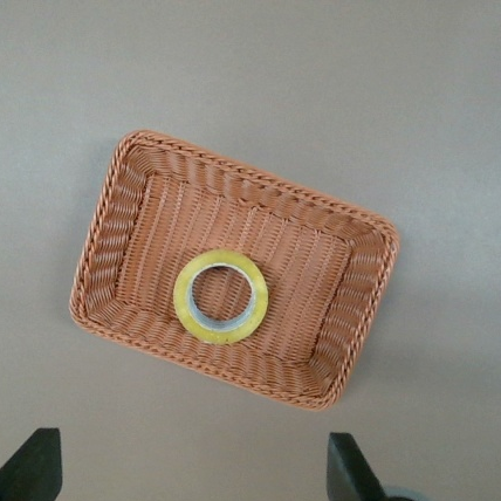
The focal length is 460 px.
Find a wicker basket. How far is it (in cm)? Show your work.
Location: (177, 201)
Opposite edges: (93, 221), (370, 321)
Apparent size = √((370 − 93)² + (321 − 221)²) = 294 px
Physical size ≈ 34.3 cm
Distance from the camera = focal length × physical size ÷ apparent size = 460 × 34.3 ÷ 294 = 53.7 cm
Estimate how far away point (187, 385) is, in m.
0.613
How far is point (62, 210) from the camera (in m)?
0.584
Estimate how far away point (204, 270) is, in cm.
58.8
